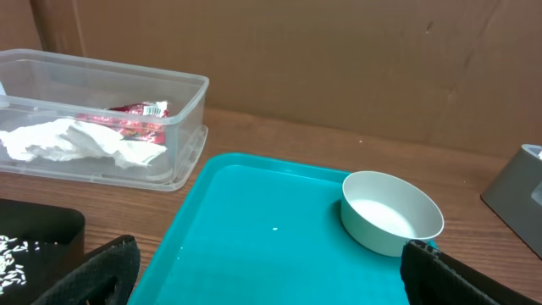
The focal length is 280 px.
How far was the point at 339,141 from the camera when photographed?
0.564 m

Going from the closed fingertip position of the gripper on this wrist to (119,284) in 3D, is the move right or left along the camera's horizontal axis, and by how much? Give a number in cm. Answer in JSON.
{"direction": "left", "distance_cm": 4.6}

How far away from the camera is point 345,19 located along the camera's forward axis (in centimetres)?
50.3

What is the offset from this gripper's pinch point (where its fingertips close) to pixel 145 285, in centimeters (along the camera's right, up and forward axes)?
(-10.8, -7.9, 13.8)

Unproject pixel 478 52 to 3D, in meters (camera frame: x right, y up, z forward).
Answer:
(0.393, 0.191, 0.517)

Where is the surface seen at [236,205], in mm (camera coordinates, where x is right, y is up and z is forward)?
(-46, -67, 353)

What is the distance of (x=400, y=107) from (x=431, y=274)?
1.848 ft

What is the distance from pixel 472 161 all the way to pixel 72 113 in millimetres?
705

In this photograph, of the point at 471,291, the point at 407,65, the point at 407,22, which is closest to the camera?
the point at 471,291

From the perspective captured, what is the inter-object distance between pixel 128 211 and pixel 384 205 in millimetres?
332

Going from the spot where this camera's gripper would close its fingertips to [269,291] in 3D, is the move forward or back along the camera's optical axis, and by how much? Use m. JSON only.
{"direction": "forward", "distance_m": 0.164}

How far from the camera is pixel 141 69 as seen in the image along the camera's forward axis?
43.8 cm

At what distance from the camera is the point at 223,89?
0.589 m

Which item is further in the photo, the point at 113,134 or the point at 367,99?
the point at 367,99

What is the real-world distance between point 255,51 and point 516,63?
0.503 meters

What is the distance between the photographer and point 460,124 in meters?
0.588

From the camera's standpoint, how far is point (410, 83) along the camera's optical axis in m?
0.553

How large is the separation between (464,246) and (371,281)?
0.537ft

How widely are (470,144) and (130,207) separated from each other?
26.74 inches

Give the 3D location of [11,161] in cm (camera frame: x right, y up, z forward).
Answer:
(-32.8, -1.0, 34.2)

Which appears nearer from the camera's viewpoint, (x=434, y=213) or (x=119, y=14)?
(x=434, y=213)

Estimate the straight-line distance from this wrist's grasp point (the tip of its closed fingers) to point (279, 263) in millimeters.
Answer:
209

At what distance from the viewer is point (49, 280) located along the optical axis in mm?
62

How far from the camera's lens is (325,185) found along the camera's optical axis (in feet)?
1.375

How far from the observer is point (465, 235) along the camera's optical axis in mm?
373

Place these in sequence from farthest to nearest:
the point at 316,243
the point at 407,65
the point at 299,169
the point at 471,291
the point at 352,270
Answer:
the point at 407,65 > the point at 299,169 > the point at 316,243 > the point at 352,270 > the point at 471,291

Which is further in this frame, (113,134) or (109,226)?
(113,134)
